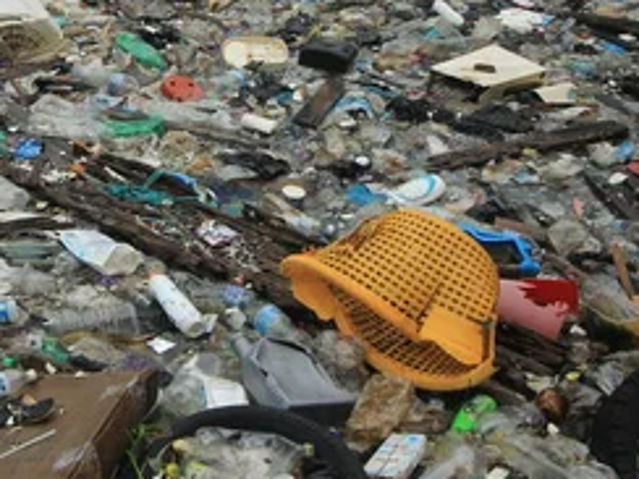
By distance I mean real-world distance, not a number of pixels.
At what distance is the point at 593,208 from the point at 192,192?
150 centimetres

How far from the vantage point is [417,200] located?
4473mm

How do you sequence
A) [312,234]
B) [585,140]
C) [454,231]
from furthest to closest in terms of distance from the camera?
1. [585,140]
2. [312,234]
3. [454,231]

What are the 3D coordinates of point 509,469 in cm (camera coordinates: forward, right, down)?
(324, 49, 60)

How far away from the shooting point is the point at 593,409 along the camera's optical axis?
3.52 metres

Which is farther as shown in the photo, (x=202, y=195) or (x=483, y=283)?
(x=202, y=195)

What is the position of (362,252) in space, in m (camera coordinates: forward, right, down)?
(3.56, 0.12, 0.04)

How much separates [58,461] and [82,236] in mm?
1296

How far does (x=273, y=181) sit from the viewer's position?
4.55 metres

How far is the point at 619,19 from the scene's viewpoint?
6.09 metres

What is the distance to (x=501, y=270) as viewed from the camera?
4003mm

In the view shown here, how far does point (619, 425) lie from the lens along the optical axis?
3.29m

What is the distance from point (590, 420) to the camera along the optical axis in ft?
11.4

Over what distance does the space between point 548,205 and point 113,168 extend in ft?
5.33

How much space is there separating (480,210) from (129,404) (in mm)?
1890

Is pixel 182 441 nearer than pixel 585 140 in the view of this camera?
Yes

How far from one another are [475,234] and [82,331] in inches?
54.1

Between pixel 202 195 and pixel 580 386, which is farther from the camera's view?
pixel 202 195

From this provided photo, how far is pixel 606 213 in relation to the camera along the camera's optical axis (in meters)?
4.59

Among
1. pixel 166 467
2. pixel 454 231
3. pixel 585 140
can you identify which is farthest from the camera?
pixel 585 140

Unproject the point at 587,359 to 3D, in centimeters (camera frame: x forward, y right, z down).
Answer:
(375, 80, 36)

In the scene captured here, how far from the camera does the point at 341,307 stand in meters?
3.64

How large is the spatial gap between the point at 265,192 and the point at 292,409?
1368 mm
